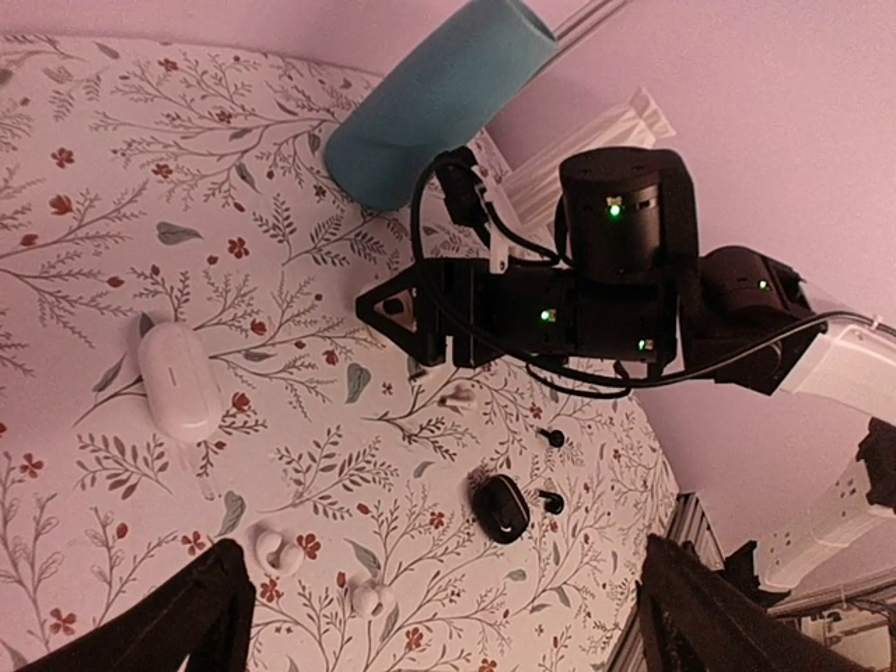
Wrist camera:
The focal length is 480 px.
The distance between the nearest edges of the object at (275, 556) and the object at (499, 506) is 0.152m.
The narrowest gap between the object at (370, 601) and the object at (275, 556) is 0.041m.
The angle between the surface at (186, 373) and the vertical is 88°.
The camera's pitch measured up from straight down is 52°.
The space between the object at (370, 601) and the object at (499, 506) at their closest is 0.096m.
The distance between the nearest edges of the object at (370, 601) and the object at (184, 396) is 0.123m.
